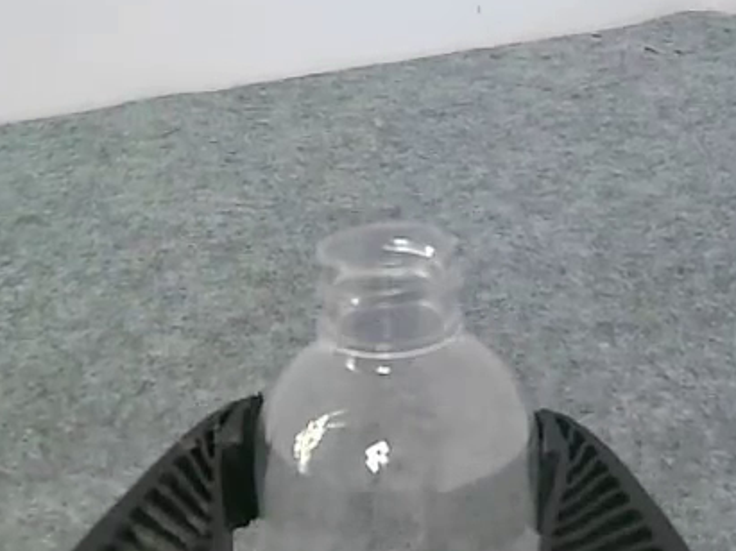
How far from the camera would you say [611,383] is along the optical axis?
284 millimetres

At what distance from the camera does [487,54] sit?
470 millimetres

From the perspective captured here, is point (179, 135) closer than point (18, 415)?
No

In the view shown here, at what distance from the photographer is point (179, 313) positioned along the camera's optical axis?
0.32 meters

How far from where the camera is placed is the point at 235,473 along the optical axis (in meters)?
0.12

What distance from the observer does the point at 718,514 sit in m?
0.24

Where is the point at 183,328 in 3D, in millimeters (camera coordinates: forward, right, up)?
(317, -71, -20)

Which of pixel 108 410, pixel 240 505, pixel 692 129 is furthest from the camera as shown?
pixel 692 129

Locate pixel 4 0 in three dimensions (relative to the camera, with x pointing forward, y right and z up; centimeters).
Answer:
(41.4, -18.0, 13.7)

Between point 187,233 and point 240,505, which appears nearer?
point 240,505

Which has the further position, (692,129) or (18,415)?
(692,129)

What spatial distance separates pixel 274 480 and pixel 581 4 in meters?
0.43

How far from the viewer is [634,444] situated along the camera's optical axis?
0.27 m

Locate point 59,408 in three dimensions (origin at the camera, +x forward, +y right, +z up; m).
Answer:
(0.292, -0.107, -0.046)

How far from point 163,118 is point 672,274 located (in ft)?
0.87

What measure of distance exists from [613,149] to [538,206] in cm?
6.2

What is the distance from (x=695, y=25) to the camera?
48.6 cm

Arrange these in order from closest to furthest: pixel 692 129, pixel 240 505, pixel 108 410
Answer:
pixel 240 505
pixel 108 410
pixel 692 129

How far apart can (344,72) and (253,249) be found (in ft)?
0.51

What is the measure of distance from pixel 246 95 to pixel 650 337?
0.26m

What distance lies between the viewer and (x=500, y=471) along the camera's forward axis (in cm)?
12.3

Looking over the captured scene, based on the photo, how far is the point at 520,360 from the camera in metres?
0.29

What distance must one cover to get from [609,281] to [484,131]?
12.1 centimetres
